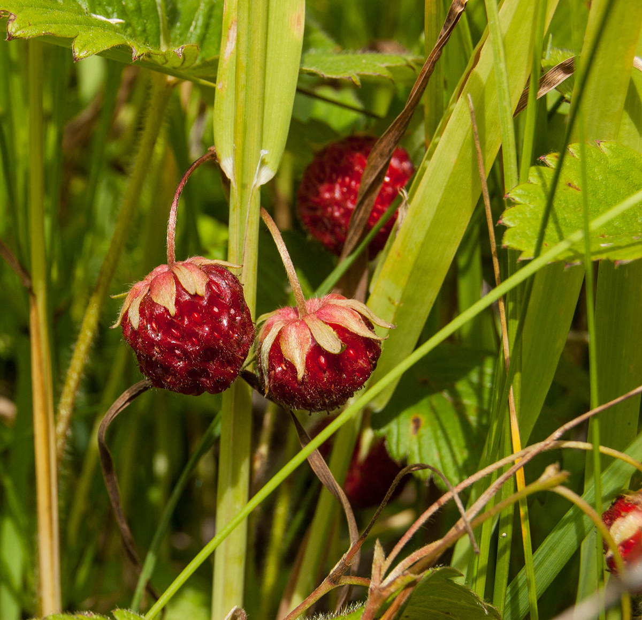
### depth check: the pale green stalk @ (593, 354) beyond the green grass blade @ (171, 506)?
no

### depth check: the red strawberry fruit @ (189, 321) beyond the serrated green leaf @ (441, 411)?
no

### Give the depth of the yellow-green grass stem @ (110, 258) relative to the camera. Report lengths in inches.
4.4

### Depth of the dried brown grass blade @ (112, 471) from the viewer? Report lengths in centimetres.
10.0

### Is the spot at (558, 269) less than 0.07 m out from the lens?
no

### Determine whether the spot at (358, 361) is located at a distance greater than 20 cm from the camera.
no

